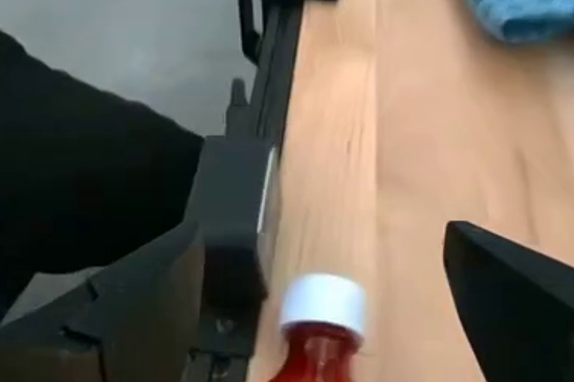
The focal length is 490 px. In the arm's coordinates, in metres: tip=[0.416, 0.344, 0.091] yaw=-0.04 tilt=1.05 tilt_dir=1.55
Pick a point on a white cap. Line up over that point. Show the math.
White cap: pixel (323, 303)
Spot straight below the gripper: (314, 342)
Offset right in the image ≈ 0.003 m
Offset up in the image ≈ 0.011 m
Image right, in the arm's axes = (cos(yaw), sin(yaw)) = (cos(-0.04), sin(-0.04)) = (0.999, -0.040)
Image up, in the arm's axes = (-sin(yaw), cos(yaw)) = (0.040, 0.999)
Move = offset right × image right + offset up × image up = 0.003 × (0.999, -0.040) + 0.011 × (0.040, 0.999) = (0.003, 0.011) m
New position = tip + move = (0.416, 0.344) + (0.003, 0.011) = (0.419, 0.355) m
Length of the move = √(0.003² + 0.011²) = 0.011 m
Lined up before the move (within 0.02 m)? 0.011 < 0.02, so yes
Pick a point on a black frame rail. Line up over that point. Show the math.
Black frame rail: pixel (273, 3)
Spot straight below the gripper: (314, 342)
Offset right in the image ≈ -0.015 m
Offset up in the image ≈ 0.209 m
Image right, in the arm's axes = (cos(yaw), sin(yaw)) = (cos(-0.04), sin(-0.04)) = (0.999, -0.040)
Image up, in the arm's axes = (-sin(yaw), cos(yaw)) = (0.040, 0.999)
Move = offset right × image right + offset up × image up = -0.015 × (0.999, -0.040) + 0.209 × (0.040, 0.999) = (-0.007, 0.209) m
New position = tip + move = (0.416, 0.344) + (-0.007, 0.209) = (0.409, 0.553) m
Length of the move = √((-0.007)² + 0.209²) = 0.209 m
Lined up before the move (within 0.02 m)? 0.209 ≥ 0.02, so no
